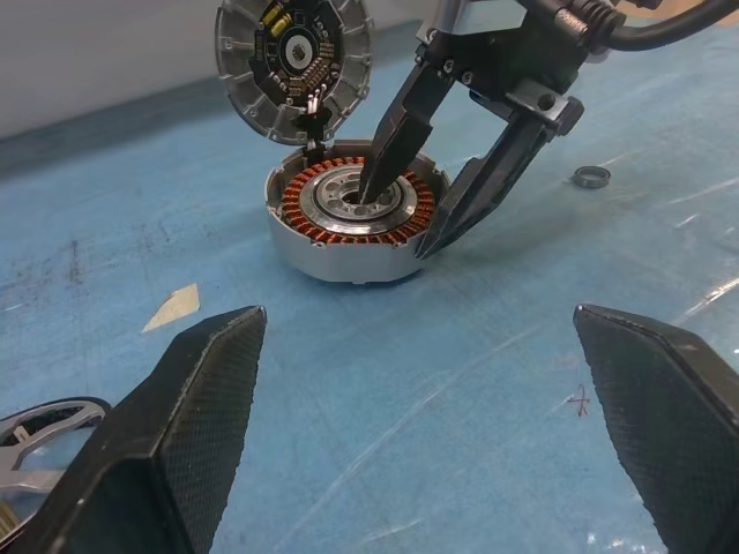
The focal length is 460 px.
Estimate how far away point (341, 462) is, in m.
0.156
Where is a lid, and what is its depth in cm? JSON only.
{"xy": [283, 49], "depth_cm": 21.1}
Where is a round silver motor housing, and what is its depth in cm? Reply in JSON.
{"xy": [358, 264], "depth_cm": 21.1}
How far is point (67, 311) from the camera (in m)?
0.246
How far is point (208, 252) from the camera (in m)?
0.269
